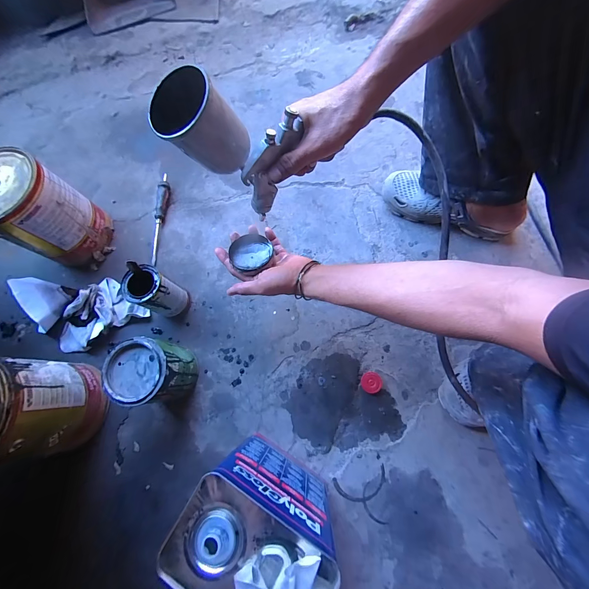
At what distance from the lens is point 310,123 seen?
0.327 m

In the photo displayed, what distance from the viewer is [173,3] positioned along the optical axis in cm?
93.1

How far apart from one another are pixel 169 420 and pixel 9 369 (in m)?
0.267

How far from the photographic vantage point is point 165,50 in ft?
2.930

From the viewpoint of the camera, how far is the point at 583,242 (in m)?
0.327

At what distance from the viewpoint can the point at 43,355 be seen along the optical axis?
61.1 centimetres

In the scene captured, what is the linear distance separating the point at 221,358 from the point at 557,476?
1.671ft

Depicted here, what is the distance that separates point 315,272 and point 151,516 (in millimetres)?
525

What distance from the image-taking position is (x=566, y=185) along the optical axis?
343mm

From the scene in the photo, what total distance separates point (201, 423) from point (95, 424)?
19.9 centimetres

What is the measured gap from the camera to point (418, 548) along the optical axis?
1.604ft

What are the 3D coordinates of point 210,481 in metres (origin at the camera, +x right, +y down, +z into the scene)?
(-0.089, 0.200, 0.306)

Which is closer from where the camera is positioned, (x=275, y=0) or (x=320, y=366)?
(x=320, y=366)

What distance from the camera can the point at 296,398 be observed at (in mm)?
554

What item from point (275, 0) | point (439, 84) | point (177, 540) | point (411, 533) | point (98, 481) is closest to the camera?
point (177, 540)

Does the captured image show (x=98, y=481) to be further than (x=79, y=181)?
No

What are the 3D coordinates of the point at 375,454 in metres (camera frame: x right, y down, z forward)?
(0.147, 0.291, 0.526)

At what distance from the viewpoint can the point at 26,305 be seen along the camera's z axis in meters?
0.574

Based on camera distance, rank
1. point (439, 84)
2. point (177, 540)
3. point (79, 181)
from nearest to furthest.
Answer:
point (177, 540)
point (439, 84)
point (79, 181)

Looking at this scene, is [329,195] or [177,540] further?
[329,195]

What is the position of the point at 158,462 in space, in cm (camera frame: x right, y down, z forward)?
(-25.8, 31.9, 54.3)

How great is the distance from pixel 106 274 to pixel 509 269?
74.5 centimetres

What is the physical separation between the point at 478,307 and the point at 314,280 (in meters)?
0.201
